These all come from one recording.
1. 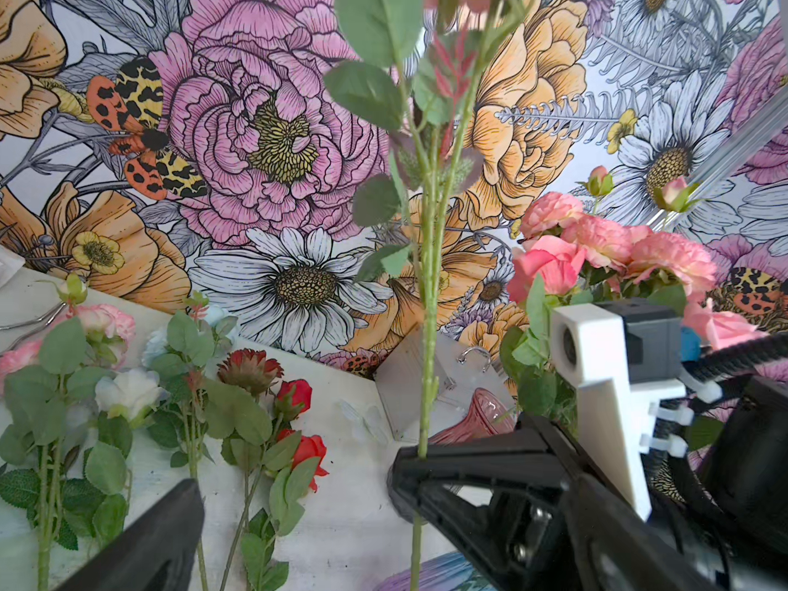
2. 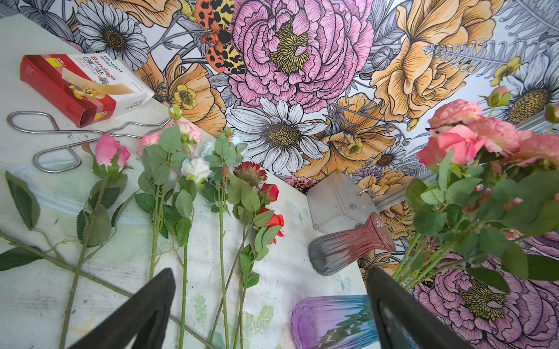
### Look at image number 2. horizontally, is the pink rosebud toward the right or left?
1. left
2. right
1

